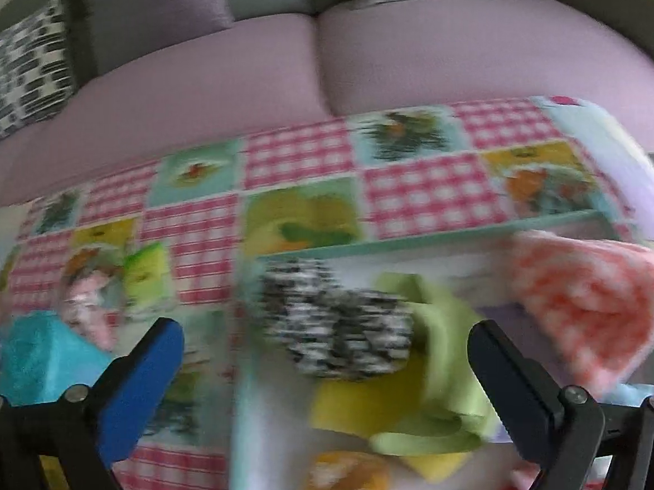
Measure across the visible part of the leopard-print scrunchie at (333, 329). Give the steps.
Physical size ≈ 8.4 cm
Edges: (263, 313), (412, 327)
Size in pixels = √((412 − 263)² + (327 − 313)²) = 150 px
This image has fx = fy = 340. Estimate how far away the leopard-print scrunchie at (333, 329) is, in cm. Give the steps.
Depth = focal length × physical size / size in pixels = 340 × 8.4 / 150 = 19.0 cm
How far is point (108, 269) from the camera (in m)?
0.31
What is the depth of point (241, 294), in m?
0.27
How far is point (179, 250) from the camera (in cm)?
31.2
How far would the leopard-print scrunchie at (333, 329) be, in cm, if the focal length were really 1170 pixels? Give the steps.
Depth = focal length × physical size / size in pixels = 1170 × 8.4 / 150 = 65.5 cm
